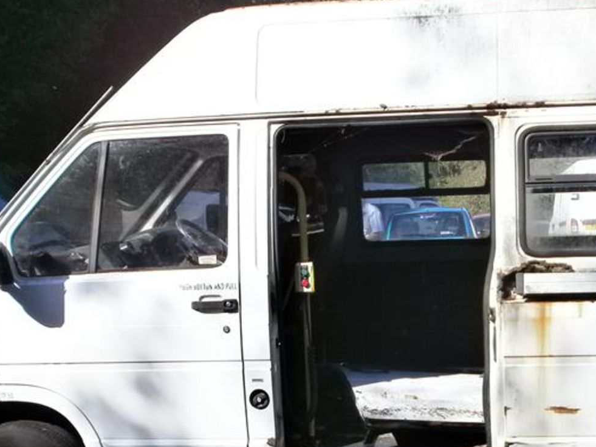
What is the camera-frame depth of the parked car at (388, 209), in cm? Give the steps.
Edge pixels: (361, 207), (415, 207)
True size across the view ≈ 35.6 cm
Size in the image = 415 − 361 = 54 px
Focal length ≈ 1010 px
Depth = focal length × true size / size in the image = 1010 × 35.6 / 54 = 665.9 cm
